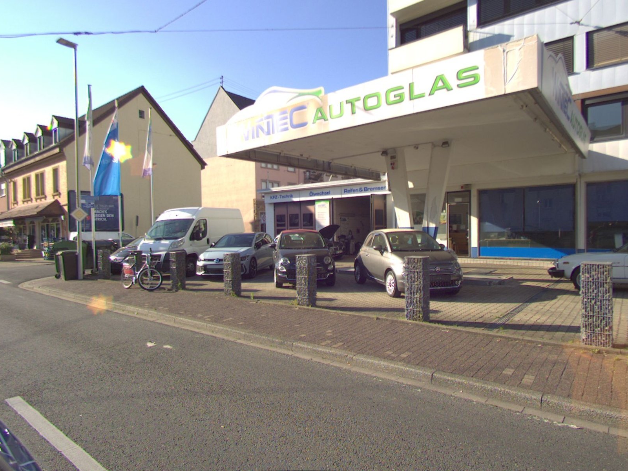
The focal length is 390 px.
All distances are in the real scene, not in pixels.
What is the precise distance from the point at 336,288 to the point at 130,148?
26.5 metres

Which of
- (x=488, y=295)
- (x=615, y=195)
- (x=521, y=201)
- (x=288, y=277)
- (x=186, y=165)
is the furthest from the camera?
(x=186, y=165)

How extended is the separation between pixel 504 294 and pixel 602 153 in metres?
8.04

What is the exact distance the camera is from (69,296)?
1058cm

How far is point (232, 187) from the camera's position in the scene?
43.1m

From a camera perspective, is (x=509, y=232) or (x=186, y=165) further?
(x=186, y=165)

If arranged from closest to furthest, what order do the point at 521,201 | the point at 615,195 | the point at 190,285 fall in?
1. the point at 190,285
2. the point at 615,195
3. the point at 521,201

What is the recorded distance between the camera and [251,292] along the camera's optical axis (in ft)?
32.3

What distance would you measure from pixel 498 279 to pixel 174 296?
8366 millimetres

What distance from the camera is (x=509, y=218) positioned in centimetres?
1584

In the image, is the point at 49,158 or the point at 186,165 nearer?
the point at 49,158

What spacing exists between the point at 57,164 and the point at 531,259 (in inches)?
1190

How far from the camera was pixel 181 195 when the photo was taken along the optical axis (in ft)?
112

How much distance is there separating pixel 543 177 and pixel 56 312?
16.1 m

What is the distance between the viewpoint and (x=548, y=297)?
27.2ft

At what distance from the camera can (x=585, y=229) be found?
46.6 feet

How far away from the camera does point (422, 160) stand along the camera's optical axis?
14.9m

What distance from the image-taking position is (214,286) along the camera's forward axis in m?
11.2

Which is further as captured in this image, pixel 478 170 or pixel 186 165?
pixel 186 165

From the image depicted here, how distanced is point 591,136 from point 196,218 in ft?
45.8

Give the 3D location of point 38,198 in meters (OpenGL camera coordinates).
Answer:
(-21.60, 2.82, -30.27)

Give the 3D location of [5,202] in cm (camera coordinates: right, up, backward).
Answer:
(-2953, 303, -3686)

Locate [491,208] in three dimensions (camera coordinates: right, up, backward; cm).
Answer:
(729, 109, -1624)
